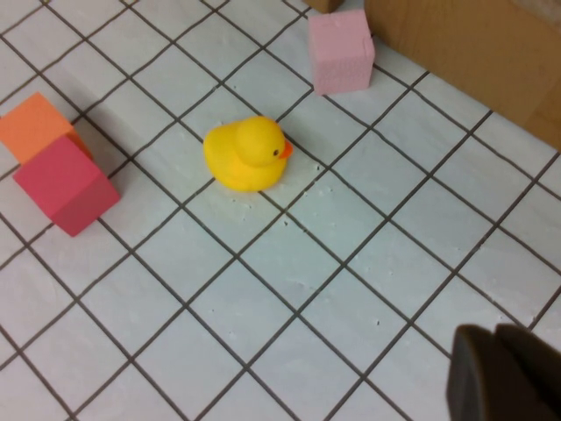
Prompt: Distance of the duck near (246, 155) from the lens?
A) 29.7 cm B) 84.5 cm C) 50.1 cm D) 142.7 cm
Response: A) 29.7 cm

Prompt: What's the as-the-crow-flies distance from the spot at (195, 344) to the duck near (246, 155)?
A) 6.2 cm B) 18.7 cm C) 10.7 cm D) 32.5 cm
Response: C) 10.7 cm

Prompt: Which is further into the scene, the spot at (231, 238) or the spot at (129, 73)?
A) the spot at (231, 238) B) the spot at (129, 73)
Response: B) the spot at (129, 73)

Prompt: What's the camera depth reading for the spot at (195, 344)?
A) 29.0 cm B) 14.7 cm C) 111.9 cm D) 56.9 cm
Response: A) 29.0 cm

